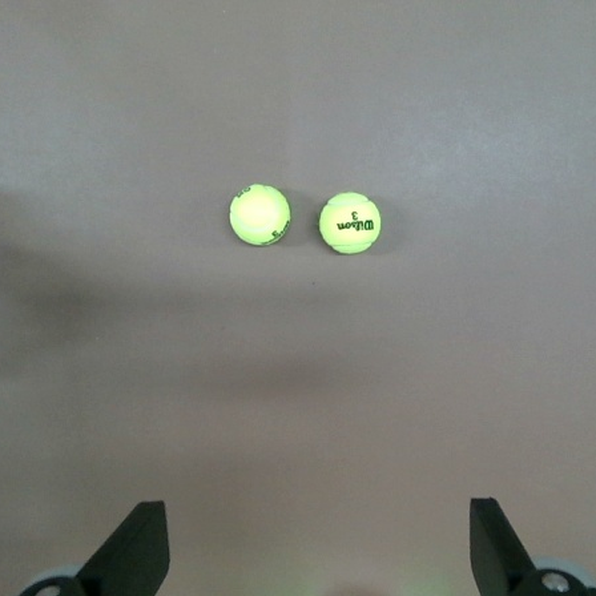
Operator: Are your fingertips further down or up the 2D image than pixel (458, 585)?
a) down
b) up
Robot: b
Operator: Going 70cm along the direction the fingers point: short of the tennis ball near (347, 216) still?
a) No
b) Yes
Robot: a
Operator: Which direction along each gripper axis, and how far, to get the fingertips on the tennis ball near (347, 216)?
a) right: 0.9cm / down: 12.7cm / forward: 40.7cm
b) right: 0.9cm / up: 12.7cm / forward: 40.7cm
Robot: b
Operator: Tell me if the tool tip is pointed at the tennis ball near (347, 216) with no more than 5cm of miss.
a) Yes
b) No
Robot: b
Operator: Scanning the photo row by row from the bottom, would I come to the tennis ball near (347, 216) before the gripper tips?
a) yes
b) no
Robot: b
